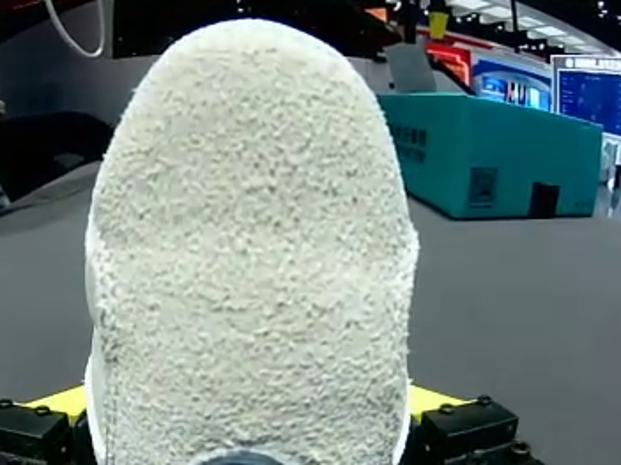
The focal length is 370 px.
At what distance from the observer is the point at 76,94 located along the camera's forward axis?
7.161ft

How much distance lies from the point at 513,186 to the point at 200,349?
0.455 meters

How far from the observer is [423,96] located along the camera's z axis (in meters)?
0.448

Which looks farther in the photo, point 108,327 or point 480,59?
point 480,59

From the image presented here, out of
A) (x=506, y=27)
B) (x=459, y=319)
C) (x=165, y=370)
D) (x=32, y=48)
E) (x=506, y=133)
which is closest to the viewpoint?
(x=165, y=370)

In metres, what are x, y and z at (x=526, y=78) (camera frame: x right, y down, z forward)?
(3.668, -2.514, 5.101)

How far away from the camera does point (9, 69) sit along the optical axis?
1.978 m

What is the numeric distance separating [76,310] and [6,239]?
0.742ft

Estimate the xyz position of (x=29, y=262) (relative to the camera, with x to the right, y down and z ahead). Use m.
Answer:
(-0.248, 0.025, 0.265)

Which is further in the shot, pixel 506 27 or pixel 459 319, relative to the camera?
pixel 506 27

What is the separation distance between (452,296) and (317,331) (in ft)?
0.687

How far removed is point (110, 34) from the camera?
2135mm

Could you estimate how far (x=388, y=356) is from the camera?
6.3 cm

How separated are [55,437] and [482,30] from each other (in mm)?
6475

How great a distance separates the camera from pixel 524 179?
0.414m

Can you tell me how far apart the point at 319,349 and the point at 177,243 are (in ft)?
0.094

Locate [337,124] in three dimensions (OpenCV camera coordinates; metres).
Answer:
(0.005, -0.019, 0.063)

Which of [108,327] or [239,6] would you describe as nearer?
[108,327]

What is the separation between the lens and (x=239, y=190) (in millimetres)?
59

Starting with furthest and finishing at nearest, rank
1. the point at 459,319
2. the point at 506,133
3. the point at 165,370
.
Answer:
1. the point at 506,133
2. the point at 459,319
3. the point at 165,370

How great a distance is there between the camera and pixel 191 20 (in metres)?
2.270

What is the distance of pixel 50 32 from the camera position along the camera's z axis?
200.2cm
